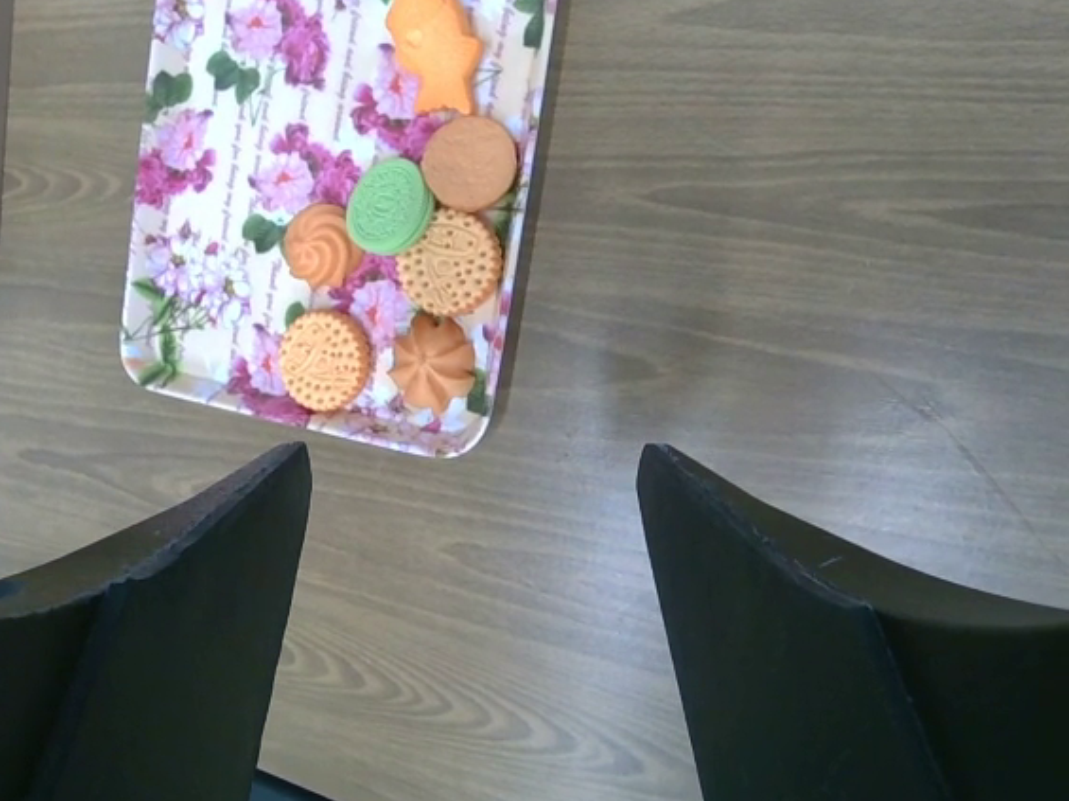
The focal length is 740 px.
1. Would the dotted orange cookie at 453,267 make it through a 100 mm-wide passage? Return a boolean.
True
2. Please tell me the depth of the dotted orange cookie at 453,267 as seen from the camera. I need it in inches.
The depth is 12.7 in.
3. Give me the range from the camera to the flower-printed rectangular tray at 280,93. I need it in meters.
Its depth is about 0.364 m.
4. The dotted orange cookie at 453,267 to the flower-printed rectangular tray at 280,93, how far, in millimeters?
My estimate is 133 mm.
